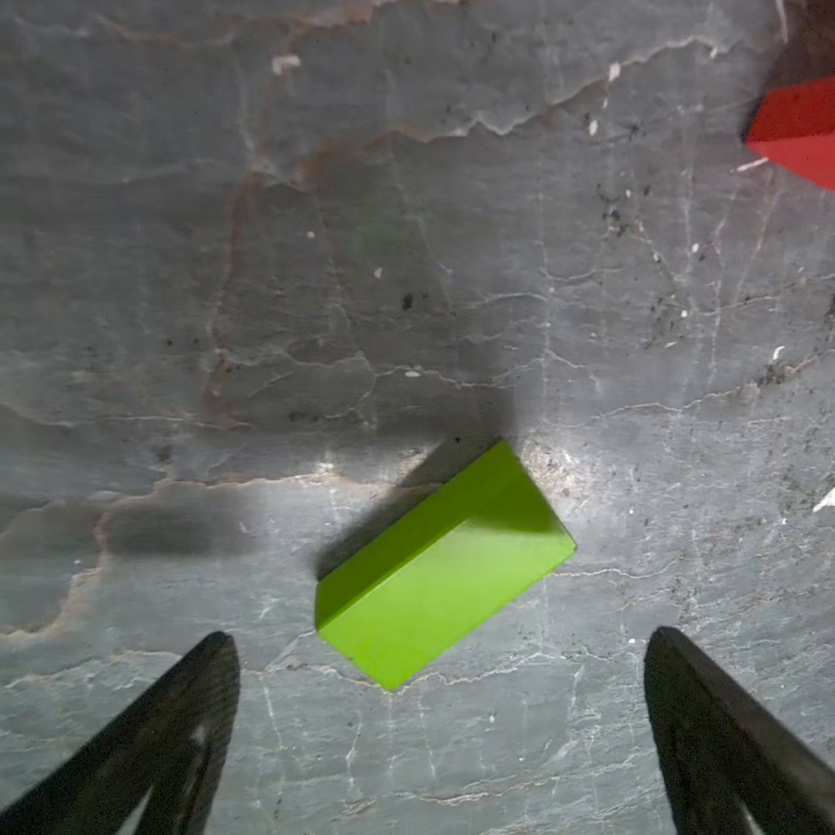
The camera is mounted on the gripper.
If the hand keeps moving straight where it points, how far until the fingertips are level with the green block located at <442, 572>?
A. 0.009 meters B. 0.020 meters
B. 0.020 meters
